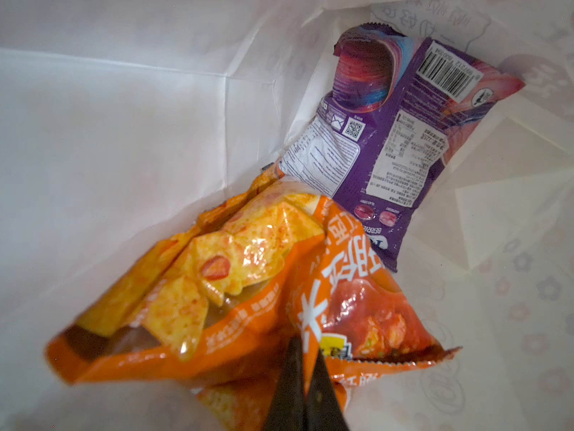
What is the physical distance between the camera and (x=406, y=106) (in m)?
0.16

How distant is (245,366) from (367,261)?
0.202 feet

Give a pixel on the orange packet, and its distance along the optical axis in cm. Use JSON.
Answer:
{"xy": [256, 290], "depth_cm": 9.5}

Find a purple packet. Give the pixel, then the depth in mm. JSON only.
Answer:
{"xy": [399, 149], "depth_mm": 175}

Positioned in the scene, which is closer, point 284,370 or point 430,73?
point 284,370

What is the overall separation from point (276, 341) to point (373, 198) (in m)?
0.13

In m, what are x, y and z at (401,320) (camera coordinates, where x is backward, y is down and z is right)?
(-0.097, 0.040, 0.047)

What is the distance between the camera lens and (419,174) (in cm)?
18.1

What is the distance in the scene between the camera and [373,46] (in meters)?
0.16

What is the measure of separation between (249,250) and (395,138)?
13.7 cm

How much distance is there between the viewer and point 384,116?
0.17m

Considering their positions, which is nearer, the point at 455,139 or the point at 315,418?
the point at 315,418

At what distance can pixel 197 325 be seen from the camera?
0.301ft

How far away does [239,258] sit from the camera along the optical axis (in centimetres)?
9.8

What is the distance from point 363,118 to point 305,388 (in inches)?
6.39

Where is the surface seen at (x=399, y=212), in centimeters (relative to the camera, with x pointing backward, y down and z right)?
(-19.3, -0.2, 9.2)

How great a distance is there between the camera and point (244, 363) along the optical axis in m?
0.09

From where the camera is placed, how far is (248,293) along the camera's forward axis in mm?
95

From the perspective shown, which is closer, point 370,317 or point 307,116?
point 370,317
